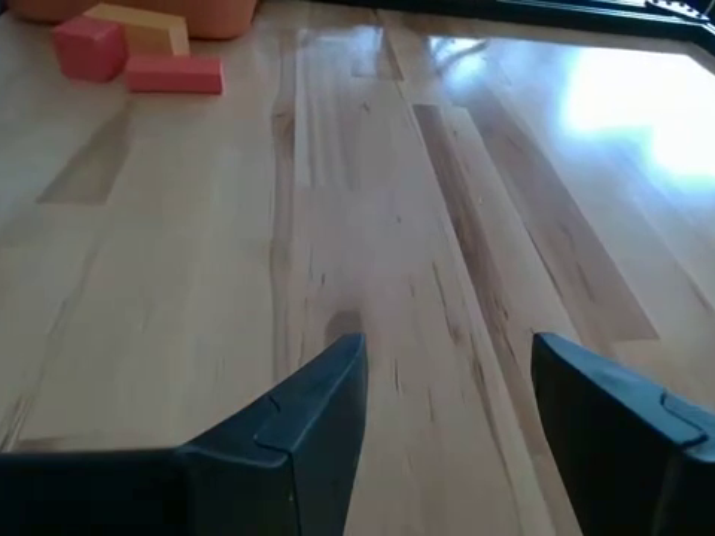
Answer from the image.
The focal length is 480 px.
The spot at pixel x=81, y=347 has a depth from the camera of twenty centimetres.
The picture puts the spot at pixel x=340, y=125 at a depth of thirty-four centimetres.
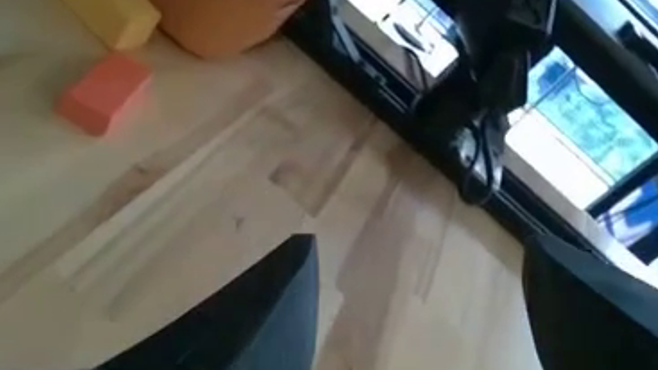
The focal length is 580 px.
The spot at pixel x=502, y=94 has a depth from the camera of fifty centimetres.
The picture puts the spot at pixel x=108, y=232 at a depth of thirty centimetres.
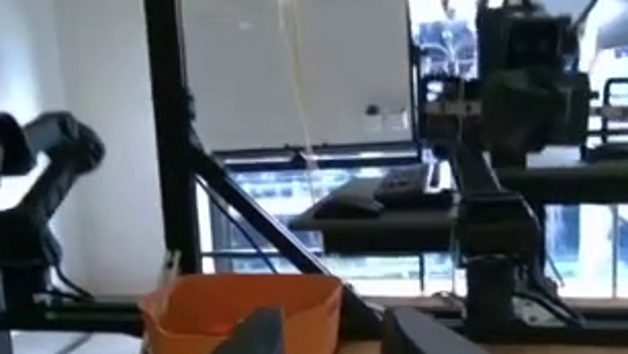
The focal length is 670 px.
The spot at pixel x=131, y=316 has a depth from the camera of eighty-three centimetres.
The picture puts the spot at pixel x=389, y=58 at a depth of three hundred twenty-one centimetres.
